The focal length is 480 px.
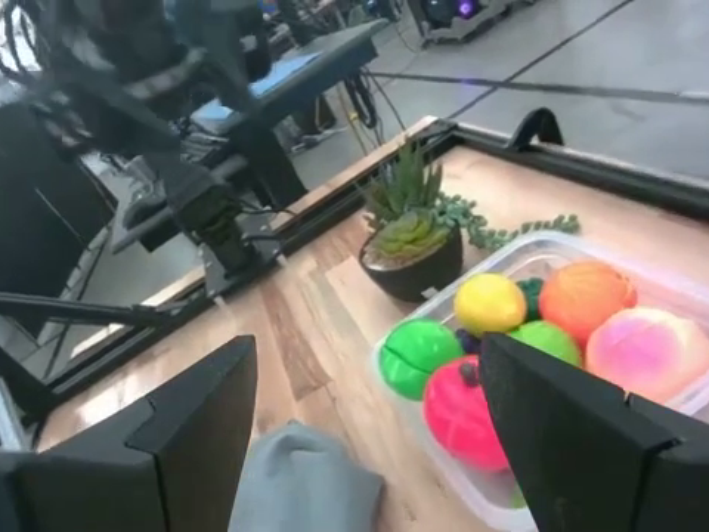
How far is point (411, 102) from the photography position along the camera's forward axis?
394.7 cm

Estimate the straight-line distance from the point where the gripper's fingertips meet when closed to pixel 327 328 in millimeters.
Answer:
409

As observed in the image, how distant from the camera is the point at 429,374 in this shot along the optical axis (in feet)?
0.898

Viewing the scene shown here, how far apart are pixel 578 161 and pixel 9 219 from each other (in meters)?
4.637

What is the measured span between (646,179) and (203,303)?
1.813 ft

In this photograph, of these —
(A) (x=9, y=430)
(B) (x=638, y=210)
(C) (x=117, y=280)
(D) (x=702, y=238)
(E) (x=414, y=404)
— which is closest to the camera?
(E) (x=414, y=404)

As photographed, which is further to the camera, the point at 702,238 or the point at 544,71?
the point at 544,71

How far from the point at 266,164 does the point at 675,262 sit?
0.846 metres

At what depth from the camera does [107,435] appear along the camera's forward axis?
60 mm

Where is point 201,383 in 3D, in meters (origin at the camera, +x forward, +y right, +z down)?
(0.077, -0.025, 0.019)

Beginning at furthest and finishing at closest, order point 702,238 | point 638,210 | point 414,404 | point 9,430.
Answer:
point 9,430
point 638,210
point 702,238
point 414,404

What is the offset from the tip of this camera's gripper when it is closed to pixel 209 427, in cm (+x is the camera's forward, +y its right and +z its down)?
(-3.6, -2.6, 0.6)

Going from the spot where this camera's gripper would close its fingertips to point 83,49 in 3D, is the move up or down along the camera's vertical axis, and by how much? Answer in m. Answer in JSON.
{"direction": "up", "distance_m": 0.162}

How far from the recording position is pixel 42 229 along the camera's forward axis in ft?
13.567

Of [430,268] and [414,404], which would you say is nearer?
[414,404]

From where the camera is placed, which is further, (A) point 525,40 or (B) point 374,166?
(A) point 525,40

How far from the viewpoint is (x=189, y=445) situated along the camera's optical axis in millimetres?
66

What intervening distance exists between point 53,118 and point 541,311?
341mm

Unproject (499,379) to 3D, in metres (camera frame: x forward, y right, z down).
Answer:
(0.097, 0.029, 0.023)

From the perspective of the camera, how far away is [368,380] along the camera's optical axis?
0.426 m

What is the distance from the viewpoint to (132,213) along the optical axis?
1.022 m

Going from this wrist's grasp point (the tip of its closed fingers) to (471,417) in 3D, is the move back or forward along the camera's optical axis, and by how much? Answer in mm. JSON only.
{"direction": "forward", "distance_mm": 126}

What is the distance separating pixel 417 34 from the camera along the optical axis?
5108mm

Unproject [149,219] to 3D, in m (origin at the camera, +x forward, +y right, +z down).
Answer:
(0.986, -0.432, -0.098)

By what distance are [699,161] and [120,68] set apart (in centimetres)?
208.1

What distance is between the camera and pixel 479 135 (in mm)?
674

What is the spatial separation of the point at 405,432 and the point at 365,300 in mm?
183
